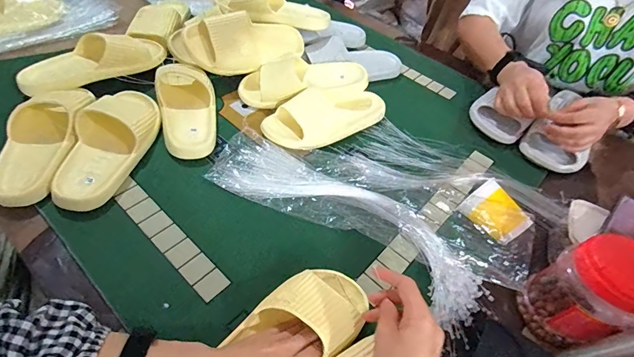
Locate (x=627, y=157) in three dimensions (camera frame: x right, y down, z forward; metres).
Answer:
(0.638, -0.043, 0.809)

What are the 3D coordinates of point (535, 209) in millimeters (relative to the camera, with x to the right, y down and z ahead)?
(352, 51, 621)

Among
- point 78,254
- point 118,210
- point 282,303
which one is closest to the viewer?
point 282,303

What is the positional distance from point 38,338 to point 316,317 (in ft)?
0.834

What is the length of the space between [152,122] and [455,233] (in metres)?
0.490

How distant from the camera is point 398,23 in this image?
2541 mm

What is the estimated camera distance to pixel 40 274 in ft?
1.375

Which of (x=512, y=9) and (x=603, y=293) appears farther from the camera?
(x=512, y=9)

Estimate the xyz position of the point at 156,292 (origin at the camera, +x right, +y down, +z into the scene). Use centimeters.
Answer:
(-19.8, 14.0, 42.3)

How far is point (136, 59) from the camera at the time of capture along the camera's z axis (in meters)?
0.649

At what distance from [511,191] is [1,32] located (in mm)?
1007

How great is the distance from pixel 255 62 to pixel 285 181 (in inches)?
11.34

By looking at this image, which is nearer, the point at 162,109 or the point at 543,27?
the point at 162,109

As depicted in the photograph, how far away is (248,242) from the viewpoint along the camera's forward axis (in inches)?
19.66

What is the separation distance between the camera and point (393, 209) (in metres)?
0.543

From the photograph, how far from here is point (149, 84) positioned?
63.1cm

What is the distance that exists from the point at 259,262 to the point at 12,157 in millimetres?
386

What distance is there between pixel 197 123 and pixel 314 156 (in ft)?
0.689

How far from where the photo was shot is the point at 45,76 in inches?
22.84

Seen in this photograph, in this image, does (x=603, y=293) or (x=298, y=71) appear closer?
(x=603, y=293)

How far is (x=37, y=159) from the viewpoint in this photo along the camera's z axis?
1.600 feet

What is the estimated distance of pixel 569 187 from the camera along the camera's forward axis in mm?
690

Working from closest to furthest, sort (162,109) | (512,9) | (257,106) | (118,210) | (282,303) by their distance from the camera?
1. (282,303)
2. (118,210)
3. (162,109)
4. (257,106)
5. (512,9)
